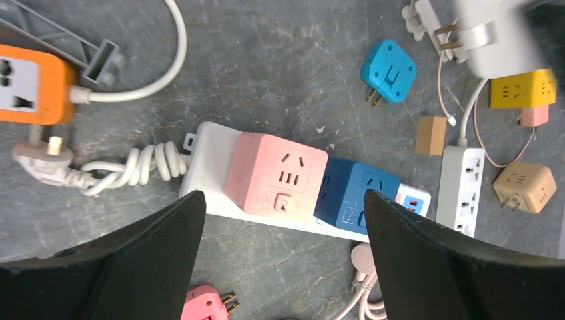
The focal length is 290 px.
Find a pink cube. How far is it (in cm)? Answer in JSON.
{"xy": [276, 173], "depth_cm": 21.1}
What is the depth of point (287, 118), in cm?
30.6
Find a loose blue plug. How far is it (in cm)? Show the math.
Pixel: (388, 70)
Endpoints: (378, 94), (400, 46)
Size in pixels = √((400 − 378)² + (94 − 46)²) = 53 px
Real size ≈ 6.1 cm
Depth = focal length × real size / size in pixels = 290 × 6.1 / 53 = 33.4 cm
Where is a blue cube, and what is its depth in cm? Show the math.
Pixel: (353, 193)
Endpoints: (346, 230), (366, 165)
Size in pixels = √((366 − 346)² + (230 − 165)²) = 68 px
Real size ≈ 5.8 cm
Depth = focal length × real size / size in pixels = 290 × 5.8 / 68 = 24.7 cm
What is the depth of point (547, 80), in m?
0.398
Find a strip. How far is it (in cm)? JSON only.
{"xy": [206, 160], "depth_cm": 24.8}
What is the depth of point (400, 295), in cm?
10.2
